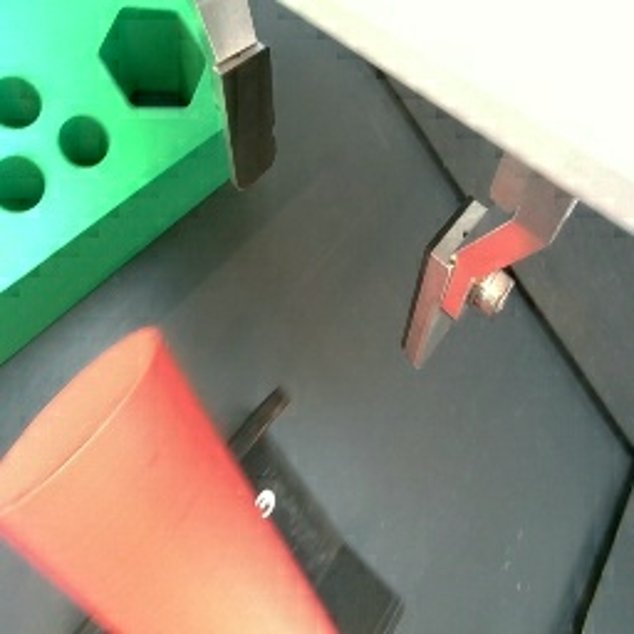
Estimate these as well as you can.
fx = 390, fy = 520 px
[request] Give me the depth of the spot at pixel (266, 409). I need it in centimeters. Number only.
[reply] 16.0
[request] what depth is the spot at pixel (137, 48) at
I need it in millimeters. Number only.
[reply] 223
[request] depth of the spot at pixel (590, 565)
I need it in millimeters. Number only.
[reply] 273
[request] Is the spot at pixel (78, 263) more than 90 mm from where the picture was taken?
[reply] Yes.
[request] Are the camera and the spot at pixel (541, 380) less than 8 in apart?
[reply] No.
